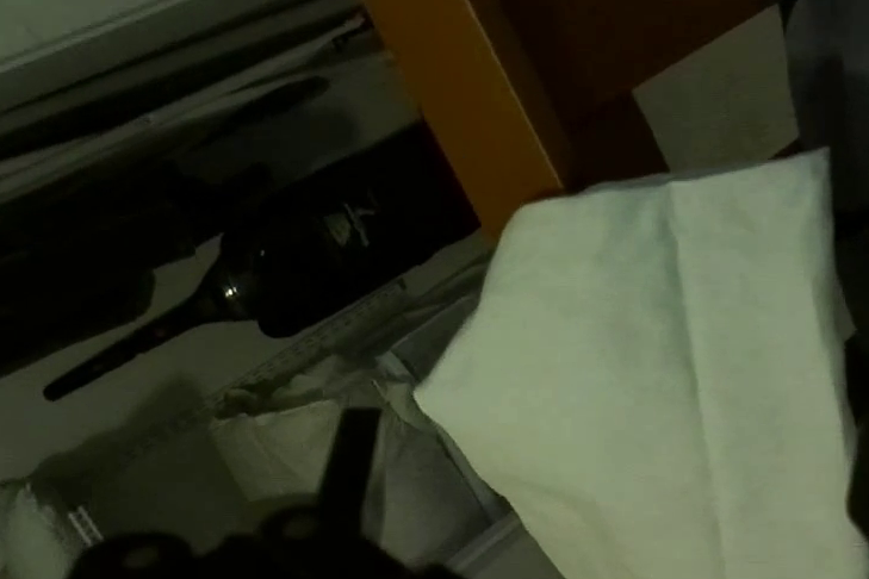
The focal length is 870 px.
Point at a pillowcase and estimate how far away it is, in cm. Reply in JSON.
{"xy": [669, 352], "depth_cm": 30.1}
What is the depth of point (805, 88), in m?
0.384
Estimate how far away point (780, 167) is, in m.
0.281
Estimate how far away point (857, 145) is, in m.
0.351
